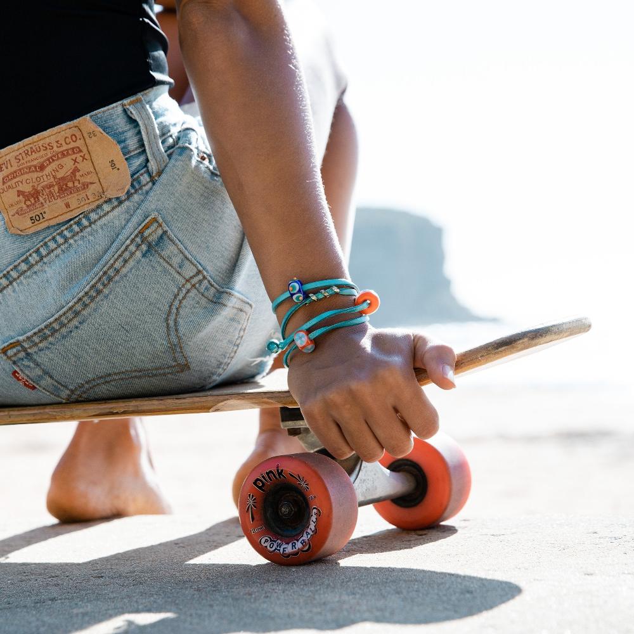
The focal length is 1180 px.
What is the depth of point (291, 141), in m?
0.692
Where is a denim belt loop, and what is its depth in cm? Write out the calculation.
Pixel: (148, 134)
Edges: (135, 98), (161, 171)
Span in pixels = √((161 − 135)² + (171 − 98)²) = 77 px
Actual span ≈ 4.8 cm
Distance from the camera = focal length × actual span / span in pixels = 1180 × 4.8 / 77 = 73.6 cm
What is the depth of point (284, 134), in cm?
69.2
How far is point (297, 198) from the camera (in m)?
0.684
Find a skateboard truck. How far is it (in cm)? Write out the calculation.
Pixel: (358, 469)
Edges: (281, 417), (416, 497)
Span in pixels = √((416 − 281)² + (497 − 417)²) = 157 px
Actual span ≈ 10.5 cm
Distance from the camera = focal length × actual span / span in pixels = 1180 × 10.5 / 157 = 78.9 cm
